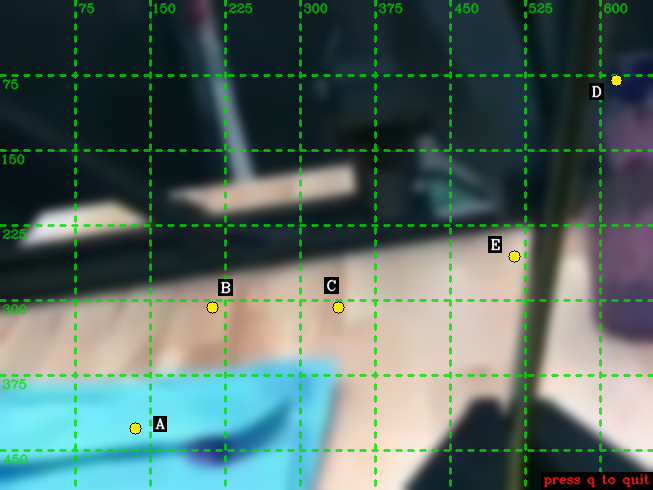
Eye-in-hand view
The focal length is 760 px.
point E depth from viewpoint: 570 mm
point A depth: 465 mm
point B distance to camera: 594 mm
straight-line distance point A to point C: 167 mm
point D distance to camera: 419 mm
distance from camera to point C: 558 mm
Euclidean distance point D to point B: 339 mm
